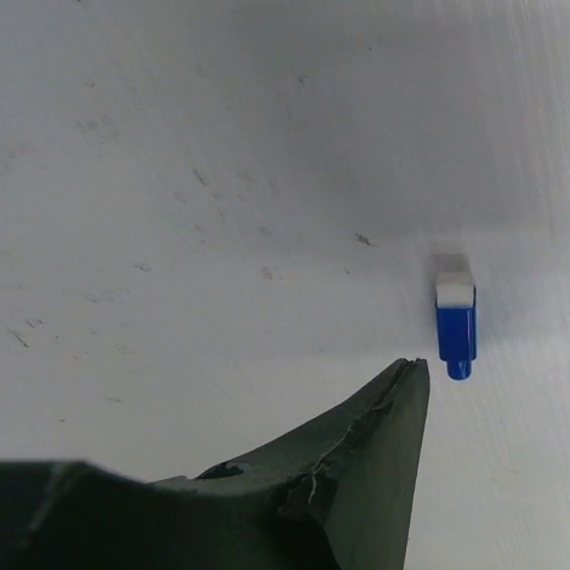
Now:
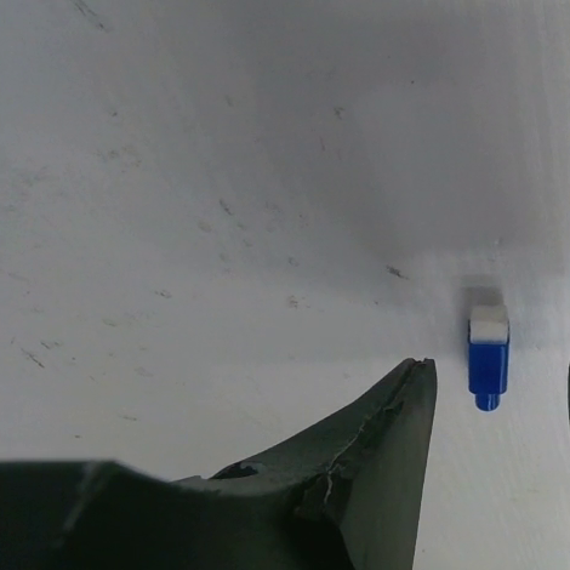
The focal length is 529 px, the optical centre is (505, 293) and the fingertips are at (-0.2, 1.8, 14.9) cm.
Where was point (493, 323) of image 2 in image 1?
[458, 286]
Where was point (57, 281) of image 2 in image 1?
[40, 257]
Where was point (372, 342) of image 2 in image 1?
[345, 314]
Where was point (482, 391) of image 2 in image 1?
[452, 358]
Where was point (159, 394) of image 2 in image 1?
[141, 374]
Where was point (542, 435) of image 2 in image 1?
[518, 409]
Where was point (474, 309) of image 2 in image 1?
[440, 275]
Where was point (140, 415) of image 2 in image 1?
[123, 397]
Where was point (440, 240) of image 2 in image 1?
[406, 207]
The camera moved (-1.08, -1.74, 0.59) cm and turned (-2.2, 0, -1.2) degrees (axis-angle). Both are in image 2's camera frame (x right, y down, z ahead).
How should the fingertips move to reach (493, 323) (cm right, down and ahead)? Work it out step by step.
Same point in image 1: (458, 286)
Lens distortion: small
With the camera's turn undone = (458, 286) rotated by (2.2, 0, 1.2) degrees = (458, 265)
Shift in y = 265 − 323 = -58 px
Pixels from centre = 265 − 293 = -28 px
Depth = (focal length × move down − pixels from centre × move ahead) ÷ shift = (529 × (-1.74) − (-28) × 0.59) ÷ (-58) = (-920.46 − (-16.52)) ÷ (-58) = -903.94 ÷ (-58) = 15.6 cm
Right of the camera = (x − centre x) × depth ÷ focal length = (493 − 505) × 15.6 ÷ 529 = -0.4 cm
Down from the camera = (y − centre y) × depth ÷ focal length = (323 − 293) × 15.6 ÷ 529 = 0.9 cm
Offset = (right, down, depth) − fingertips = (-0.4, 0.9, 15.6) − (-0.2, 1.8, 14.9) = (-0.2, -0.9, 0.7) cm
Would the fingertips close on that exact spot? maybe
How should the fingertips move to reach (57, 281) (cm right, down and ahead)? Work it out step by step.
Same point in image 1: (40, 257)
Lens distortion: small
With the camera's turn undone = (40, 257) rotated by (2.2, 0, 1.2) degrees = (39, 227)
Shift in y = 227 − 281 = -54 px
Pixels from centre = 227 − 293 = -66 px
Depth = (focal length × move down − pixels from centre × move ahead) ÷ shift = (529 × (-1.74) − (-66) × 0.59) ÷ (-54) = (-920.46 − (-38.94)) ÷ (-54) = -881.52 ÷ (-54) = 16.3 cm
Right of the camera ≈ -14.1 cm
Down from the camera ≈ -0.4 cm
Offset = (right, down, depth) − fingertips = (-14.1, -0.4, 16.3) − (-0.2, 1.8, 14.9) = (-13.9, -2.2, 1.4) cm
Would the fingertips close on that exact spot? no
